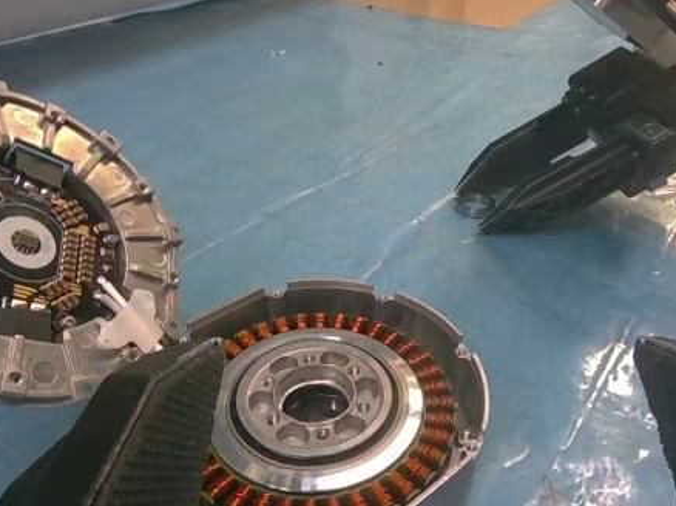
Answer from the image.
How far off is the spot at x=517, y=441 from whoever took this picture?

189 millimetres from the camera.

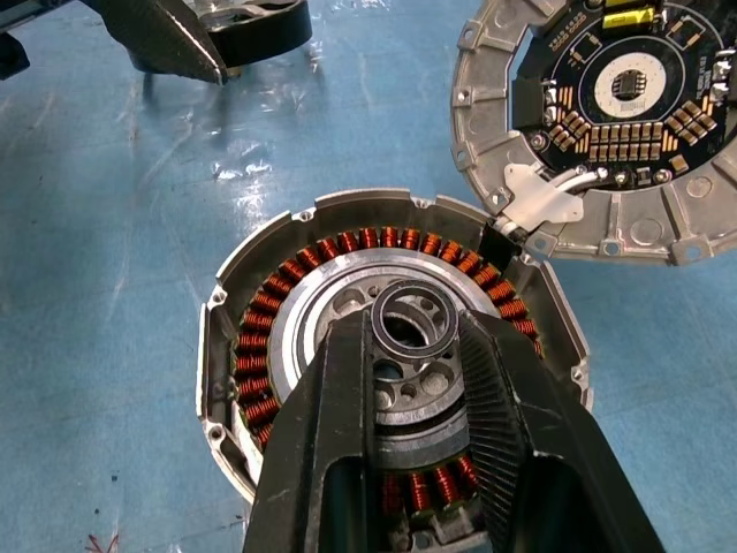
How far off is the spot at x=623, y=398 from whoever took this picture?

137 millimetres from the camera.

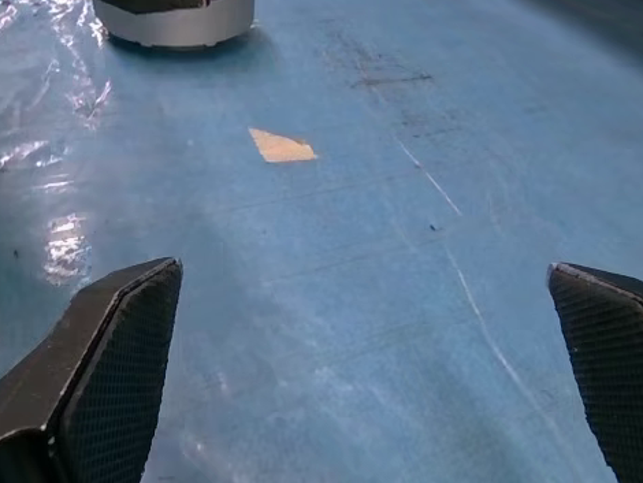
How far off is the spot at x=80, y=444 from whoever took this picture?

62 millimetres from the camera.

